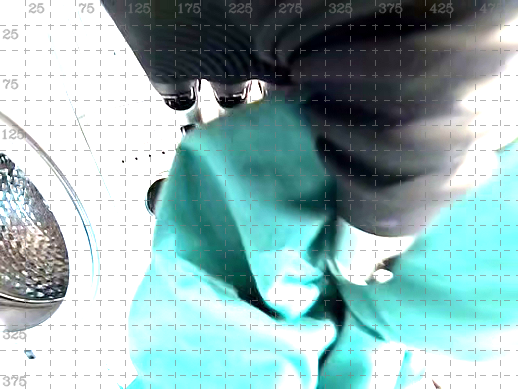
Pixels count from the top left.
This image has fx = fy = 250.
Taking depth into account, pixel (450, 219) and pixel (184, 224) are 9 centimeters apart.
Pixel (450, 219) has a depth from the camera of 8 centimeters.
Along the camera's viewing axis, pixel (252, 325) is 10 centimeters out.
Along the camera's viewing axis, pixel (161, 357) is 10 centimeters out.
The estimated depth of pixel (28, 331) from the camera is 35 centimeters.
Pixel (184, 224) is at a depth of 10 centimeters.
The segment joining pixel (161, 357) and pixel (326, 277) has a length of 8 centimeters.
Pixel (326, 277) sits 11 centimeters from the camera.
